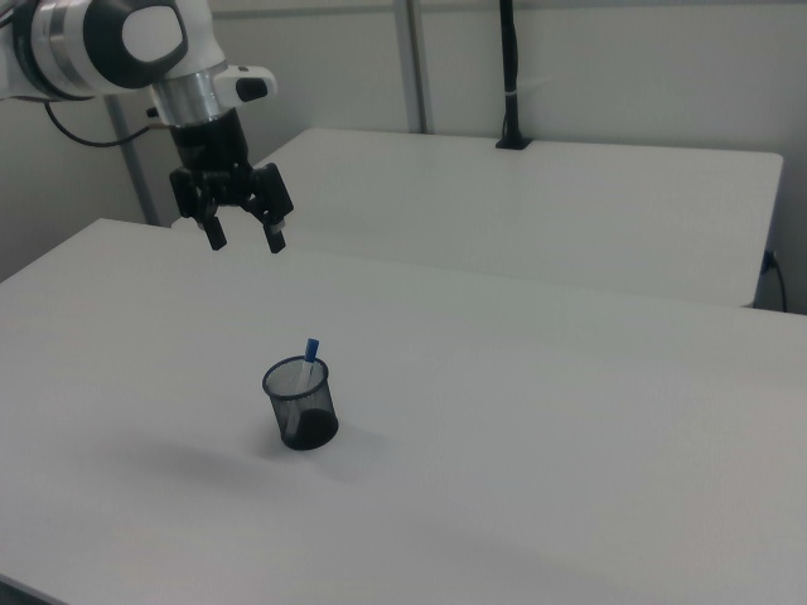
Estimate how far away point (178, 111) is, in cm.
79.4
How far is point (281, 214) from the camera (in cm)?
85.4
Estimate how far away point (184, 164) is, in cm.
84.3
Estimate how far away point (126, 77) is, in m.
0.702
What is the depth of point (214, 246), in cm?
93.1
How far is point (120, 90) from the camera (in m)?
0.713
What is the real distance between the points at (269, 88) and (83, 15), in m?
0.202
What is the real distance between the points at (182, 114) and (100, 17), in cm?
13.9
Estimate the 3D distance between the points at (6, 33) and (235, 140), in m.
0.234
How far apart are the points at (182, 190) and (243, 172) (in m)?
0.101
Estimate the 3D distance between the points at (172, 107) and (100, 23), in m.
0.131
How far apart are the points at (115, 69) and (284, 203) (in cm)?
23.6
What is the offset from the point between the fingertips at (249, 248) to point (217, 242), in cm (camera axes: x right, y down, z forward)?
-4.1, -0.9, 1.4
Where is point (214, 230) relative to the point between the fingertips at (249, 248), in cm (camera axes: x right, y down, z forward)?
-4.3, -2.4, 0.9
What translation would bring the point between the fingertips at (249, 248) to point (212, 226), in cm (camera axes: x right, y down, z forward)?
-4.5, -2.8, 0.5
